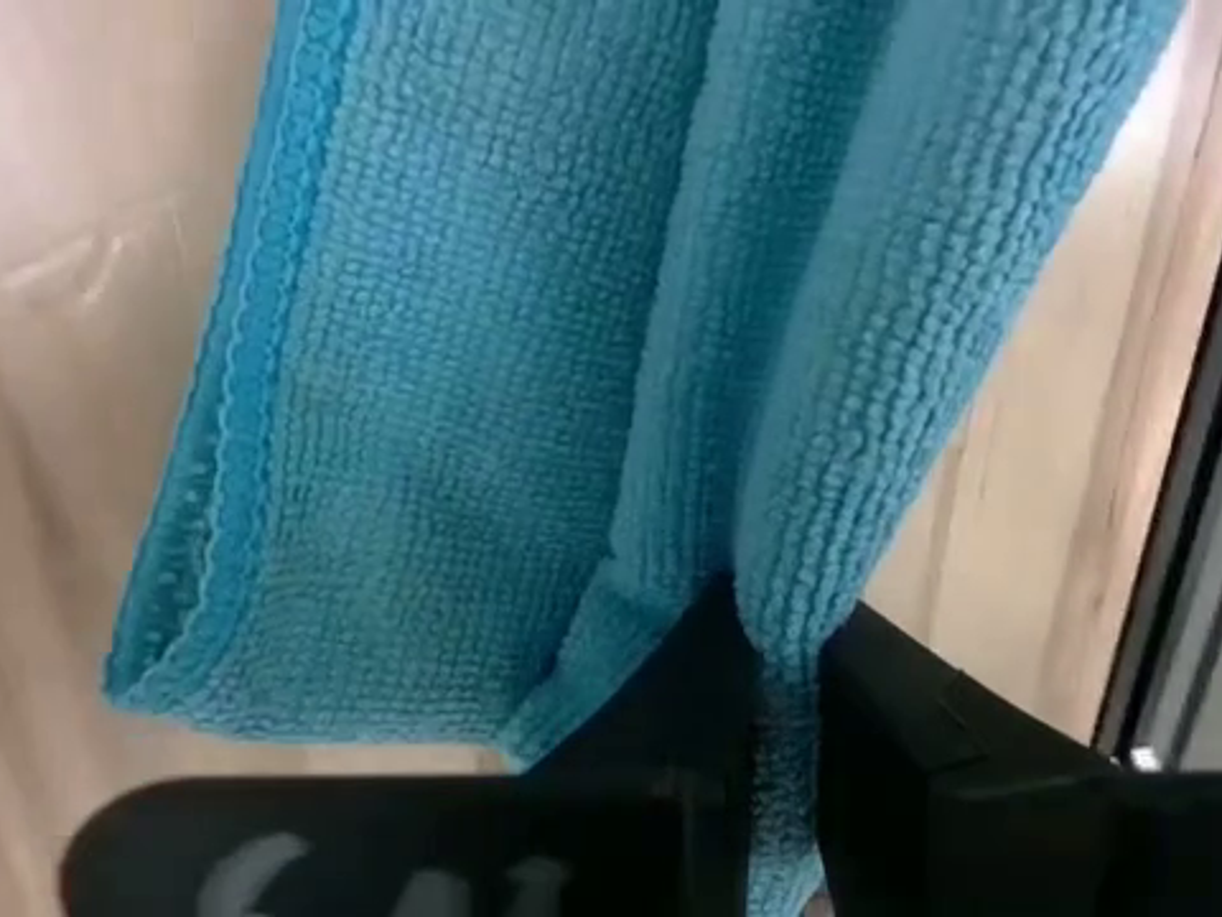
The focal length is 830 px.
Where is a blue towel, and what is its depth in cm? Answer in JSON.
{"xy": [645, 230], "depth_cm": 10.1}
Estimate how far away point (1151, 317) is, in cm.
14.6
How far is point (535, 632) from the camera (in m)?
0.113
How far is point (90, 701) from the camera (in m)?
0.101
